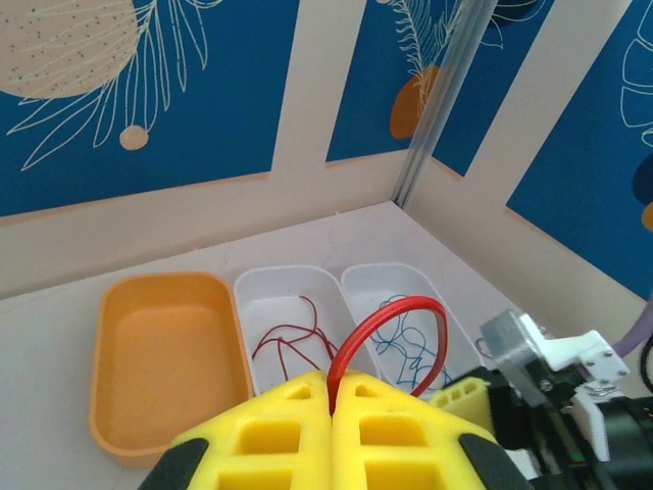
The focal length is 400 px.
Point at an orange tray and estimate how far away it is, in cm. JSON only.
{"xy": [170, 368], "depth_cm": 51.7}
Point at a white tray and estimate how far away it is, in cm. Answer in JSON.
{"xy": [266, 291], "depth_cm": 63.5}
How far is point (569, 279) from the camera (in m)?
0.764
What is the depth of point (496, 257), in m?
0.871
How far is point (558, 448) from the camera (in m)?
0.222
